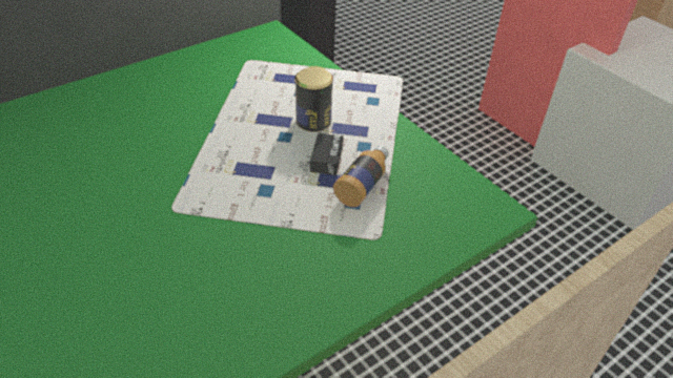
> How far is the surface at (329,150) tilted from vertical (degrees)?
90°
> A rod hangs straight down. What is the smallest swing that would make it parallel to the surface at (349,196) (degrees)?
0°
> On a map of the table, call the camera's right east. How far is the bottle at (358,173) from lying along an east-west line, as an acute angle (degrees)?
60°
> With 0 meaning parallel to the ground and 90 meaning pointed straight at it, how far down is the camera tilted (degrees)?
43°
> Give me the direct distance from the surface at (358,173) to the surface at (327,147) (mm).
118 millimetres
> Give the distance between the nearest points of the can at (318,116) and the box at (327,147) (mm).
32 millimetres
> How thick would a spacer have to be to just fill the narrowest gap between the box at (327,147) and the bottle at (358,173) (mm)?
25 millimetres
